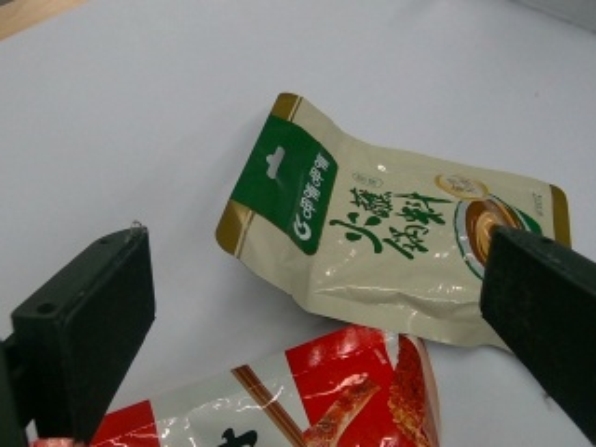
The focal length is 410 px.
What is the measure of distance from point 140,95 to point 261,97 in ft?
0.35

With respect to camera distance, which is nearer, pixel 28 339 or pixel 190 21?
pixel 28 339

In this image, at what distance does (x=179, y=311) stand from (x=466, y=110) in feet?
0.93

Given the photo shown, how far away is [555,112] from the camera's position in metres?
0.35

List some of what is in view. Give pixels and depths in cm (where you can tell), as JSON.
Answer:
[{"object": "green-topped packet", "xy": [382, 231]}, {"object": "red snack packet", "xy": [298, 399], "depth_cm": 19.4}]

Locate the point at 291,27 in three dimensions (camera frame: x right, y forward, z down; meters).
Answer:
(-0.007, 0.391, -0.190)

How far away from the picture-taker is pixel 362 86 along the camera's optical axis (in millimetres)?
359

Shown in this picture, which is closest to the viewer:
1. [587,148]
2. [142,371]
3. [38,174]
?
[142,371]

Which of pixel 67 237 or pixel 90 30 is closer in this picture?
pixel 67 237

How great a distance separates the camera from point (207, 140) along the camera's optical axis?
1.096 feet

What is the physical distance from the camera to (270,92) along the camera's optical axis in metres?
0.36

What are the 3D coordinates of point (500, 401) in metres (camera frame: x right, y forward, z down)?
(0.121, 0.250, 0.107)

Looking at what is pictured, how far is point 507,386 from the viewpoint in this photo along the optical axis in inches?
10.23

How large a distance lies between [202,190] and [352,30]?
226mm

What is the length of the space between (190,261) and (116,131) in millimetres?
138

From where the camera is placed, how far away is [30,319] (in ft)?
0.19

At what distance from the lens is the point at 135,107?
33.7 cm

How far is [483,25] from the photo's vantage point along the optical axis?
15.58 inches
